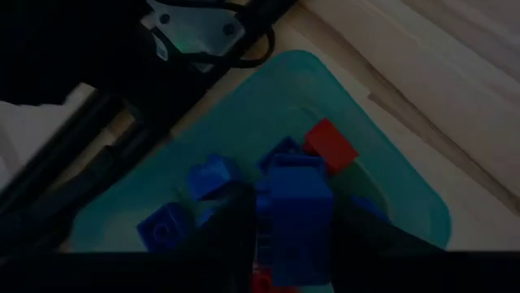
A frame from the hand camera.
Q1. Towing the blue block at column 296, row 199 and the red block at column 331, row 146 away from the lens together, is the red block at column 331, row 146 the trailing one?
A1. no

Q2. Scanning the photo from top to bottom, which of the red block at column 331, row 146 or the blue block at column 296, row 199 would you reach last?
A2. the blue block

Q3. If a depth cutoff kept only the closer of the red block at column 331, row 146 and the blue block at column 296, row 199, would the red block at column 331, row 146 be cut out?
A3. yes

